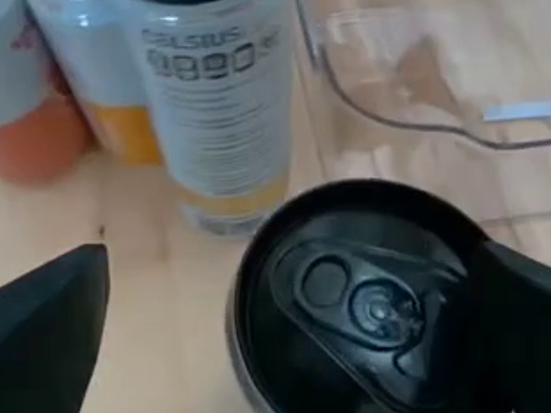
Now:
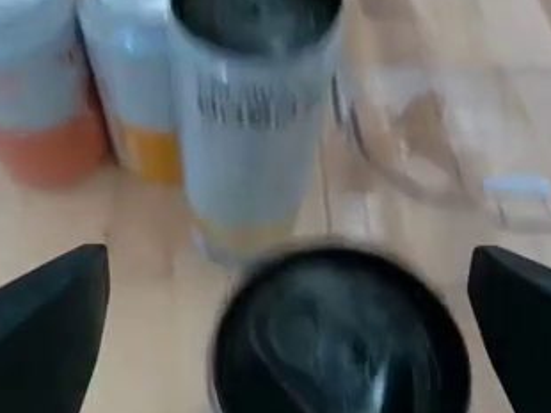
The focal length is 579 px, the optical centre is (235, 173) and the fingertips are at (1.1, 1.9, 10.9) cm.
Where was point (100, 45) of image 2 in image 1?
[52, 24]
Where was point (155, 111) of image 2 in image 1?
[122, 84]
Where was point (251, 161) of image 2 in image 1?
[219, 115]
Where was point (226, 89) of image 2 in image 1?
[173, 39]
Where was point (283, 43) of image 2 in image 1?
out of view
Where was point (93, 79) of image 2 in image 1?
[55, 62]
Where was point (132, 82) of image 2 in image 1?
[92, 57]
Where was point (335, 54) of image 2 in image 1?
out of view
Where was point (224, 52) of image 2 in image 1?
[165, 0]
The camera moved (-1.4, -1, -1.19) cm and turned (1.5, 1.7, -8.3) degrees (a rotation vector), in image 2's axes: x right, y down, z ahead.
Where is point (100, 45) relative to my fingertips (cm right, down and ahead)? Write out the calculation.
Same point in image 1: (52, 24)
Lens distortion: small
Corrected for the turn = (52, 24) rotated by (-1.5, -1.7, 8.3) degrees = (57, 13)
Shift in x = 57 - 100 = -43 px
Pixels from centre = 57 - 235 = -178 px
Depth = (focal length × move right - pixels from centre × move ahead) / shift = (579 × (-1.4) - (-178) × (-1.19)) / (-43) = (-810.6 - 211.82) / (-43) = -1022.42 / (-43) = 23.8 cm
Right of the camera = (x - centre x) × depth / focal length = (100 - 235) × 23.8 / 579 = -5.5 cm
Down from the camera = (y - centre y) × depth / focal length = (45 - 173) × 23.8 / 579 = -5.3 cm
Offset = (right, down, depth) - fingertips = (-5.5, -5.3, 23.8) - (1.1, 1.9, 10.9) = (-6.6, -7.2, 12.9) cm
If I closed now, would that point be between the fingertips? no
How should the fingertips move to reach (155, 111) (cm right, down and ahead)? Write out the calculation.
Same point in image 1: (122, 84)
Lens distortion: small
Corrected for the turn = (122, 84) rotated by (-1.5, -1.7, 8.3) degrees = (118, 82)
Shift in x = 118 - 155 = -37 px
Pixels from centre = 118 - 235 = -117 px
Depth = (focal length × move right - pixels from centre × move ahead) / shift = (579 × (-1.4) - (-117) × (-1.19)) / (-37) = (-810.6 - 139.23) / (-37) = -949.83 / (-37) = 25.7 cm
Right of the camera = (x - centre x) × depth / focal length = (155 - 235) × 25.7 / 579 = -3.6 cm
Down from the camera = (y - centre y) × depth / focal length = (111 - 173) × 25.7 / 579 = -2.8 cm
Offset = (right, down, depth) - fingertips = (-3.6, -2.8, 25.7) - (1.1, 1.9, 10.9) = (-4.7, -4.7, 14.8) cm
If I closed now, would that point be between the fingertips? no
